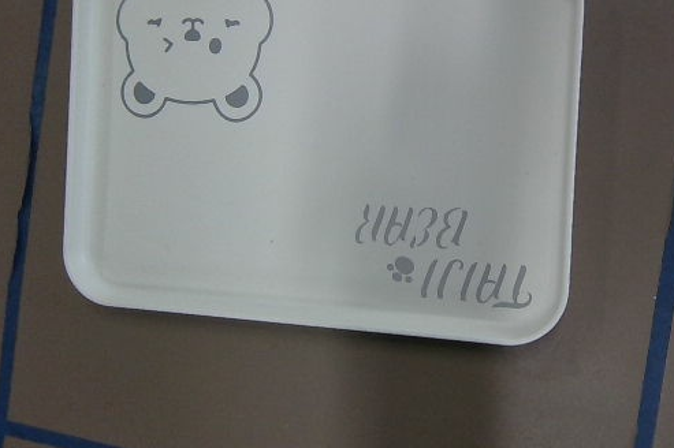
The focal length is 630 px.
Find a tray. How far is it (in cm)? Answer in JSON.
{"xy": [323, 135], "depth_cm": 37.7}
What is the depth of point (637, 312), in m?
0.35
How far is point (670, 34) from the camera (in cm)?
34.7
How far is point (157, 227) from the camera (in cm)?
39.2
